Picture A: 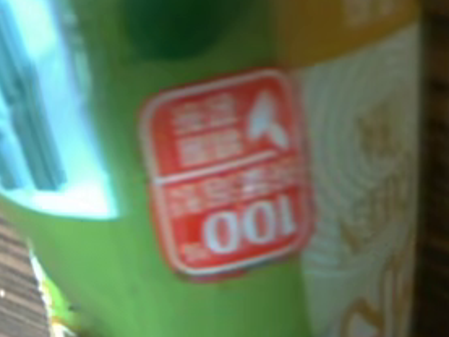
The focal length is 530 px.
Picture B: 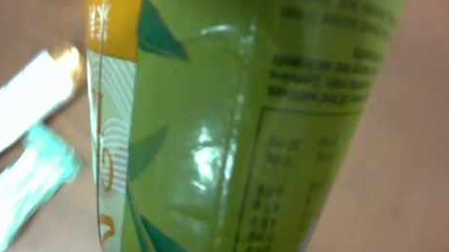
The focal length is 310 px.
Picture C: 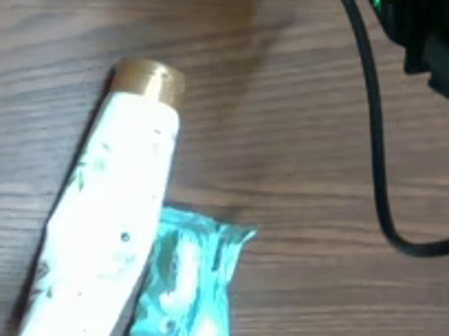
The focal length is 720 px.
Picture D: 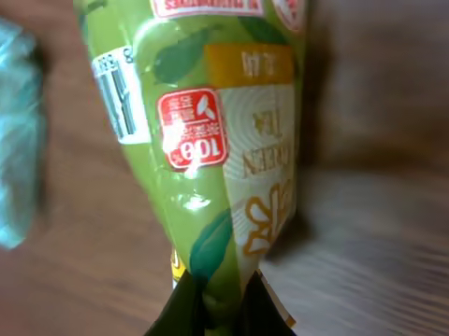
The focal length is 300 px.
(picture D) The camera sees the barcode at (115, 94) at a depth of seven centimetres.
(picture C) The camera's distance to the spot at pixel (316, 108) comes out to fifty-three centimetres.
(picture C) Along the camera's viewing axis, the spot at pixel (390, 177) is fifty-four centimetres out.
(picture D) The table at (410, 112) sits ten centimetres from the camera.
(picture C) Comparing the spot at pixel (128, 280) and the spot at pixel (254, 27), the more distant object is the spot at pixel (254, 27).
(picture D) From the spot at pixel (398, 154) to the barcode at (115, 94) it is nine centimetres.
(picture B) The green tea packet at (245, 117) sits five centimetres from the camera.
